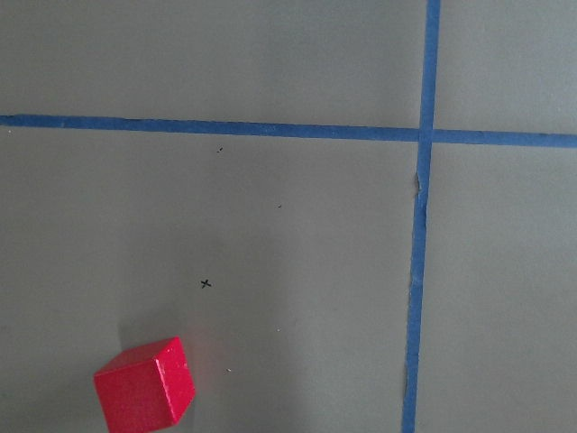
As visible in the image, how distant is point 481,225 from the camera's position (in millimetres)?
323

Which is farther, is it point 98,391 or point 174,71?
point 174,71

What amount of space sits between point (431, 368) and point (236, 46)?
0.970 ft

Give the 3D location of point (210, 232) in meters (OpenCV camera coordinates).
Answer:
(-0.063, 0.014, 0.332)

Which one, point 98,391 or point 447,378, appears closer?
point 98,391

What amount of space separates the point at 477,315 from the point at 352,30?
242 millimetres

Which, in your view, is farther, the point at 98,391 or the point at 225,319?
the point at 225,319

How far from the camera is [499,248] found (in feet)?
1.06

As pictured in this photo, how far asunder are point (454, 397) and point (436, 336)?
5.0 cm

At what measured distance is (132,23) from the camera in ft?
1.08

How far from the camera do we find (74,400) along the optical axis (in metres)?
0.34

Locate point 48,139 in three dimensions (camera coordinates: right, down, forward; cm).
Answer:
(-19.5, -6.1, 33.6)

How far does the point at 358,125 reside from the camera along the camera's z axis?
1.065ft

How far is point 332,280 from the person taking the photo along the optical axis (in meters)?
0.33

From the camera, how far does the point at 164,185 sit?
33.3 cm

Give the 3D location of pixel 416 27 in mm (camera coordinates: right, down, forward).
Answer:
(98, -144, 320)

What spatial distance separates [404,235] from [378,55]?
14.1cm

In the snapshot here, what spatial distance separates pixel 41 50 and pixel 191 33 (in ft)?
0.41

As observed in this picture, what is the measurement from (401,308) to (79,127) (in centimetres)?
29.4

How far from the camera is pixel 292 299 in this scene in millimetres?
331

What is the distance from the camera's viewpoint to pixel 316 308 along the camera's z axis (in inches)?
13.01
